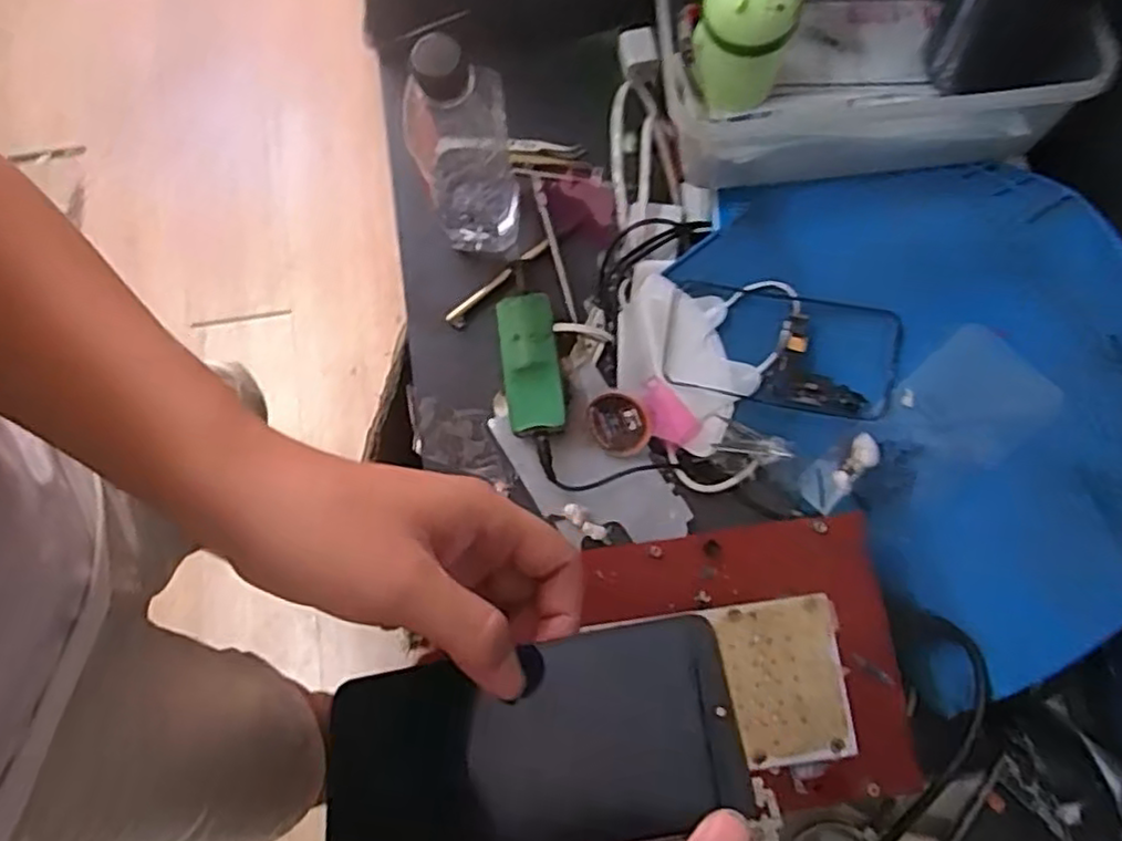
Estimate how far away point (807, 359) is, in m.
0.49
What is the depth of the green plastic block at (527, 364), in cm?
53.6
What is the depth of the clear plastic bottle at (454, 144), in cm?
47.8
